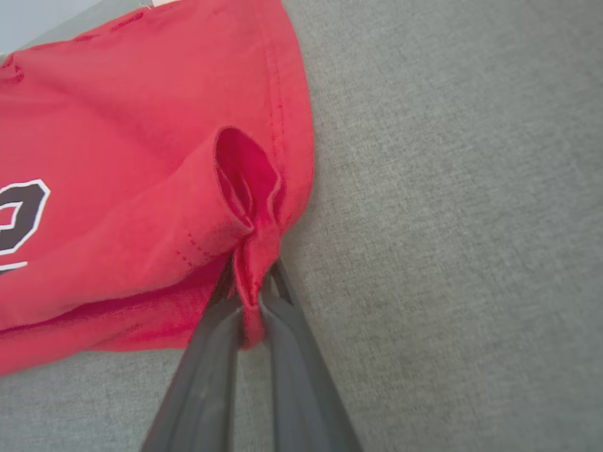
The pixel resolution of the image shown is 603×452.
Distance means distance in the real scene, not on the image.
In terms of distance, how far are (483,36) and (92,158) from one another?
19.1cm

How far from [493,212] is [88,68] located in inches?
8.78

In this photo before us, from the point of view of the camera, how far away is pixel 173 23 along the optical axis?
0.189 metres

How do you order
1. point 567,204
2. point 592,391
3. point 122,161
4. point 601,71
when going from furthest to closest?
point 122,161 > point 601,71 > point 567,204 > point 592,391

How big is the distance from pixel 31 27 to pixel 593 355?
0.685 metres

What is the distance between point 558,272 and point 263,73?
0.462 feet

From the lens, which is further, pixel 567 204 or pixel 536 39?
pixel 536 39

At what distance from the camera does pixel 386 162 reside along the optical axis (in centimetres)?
12.0

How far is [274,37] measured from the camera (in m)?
0.164

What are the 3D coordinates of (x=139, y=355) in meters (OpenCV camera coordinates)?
(-0.063, 0.051, 0.110)

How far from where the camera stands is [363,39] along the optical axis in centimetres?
15.3

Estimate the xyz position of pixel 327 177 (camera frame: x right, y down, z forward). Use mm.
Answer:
(10, -18, 122)

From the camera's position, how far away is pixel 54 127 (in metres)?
0.171

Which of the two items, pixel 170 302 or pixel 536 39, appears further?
pixel 536 39

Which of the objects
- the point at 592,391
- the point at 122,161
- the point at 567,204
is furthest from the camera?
the point at 122,161

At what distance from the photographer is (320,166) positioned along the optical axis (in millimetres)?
125

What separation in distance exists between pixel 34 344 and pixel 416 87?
19.2 cm

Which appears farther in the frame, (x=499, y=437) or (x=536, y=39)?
(x=536, y=39)

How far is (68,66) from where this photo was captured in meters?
0.182

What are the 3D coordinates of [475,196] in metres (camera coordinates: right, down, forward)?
(0.056, -0.009, 0.108)

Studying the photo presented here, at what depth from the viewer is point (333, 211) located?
4.54 inches

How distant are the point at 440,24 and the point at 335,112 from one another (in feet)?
0.210

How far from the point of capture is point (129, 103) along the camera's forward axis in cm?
15.5
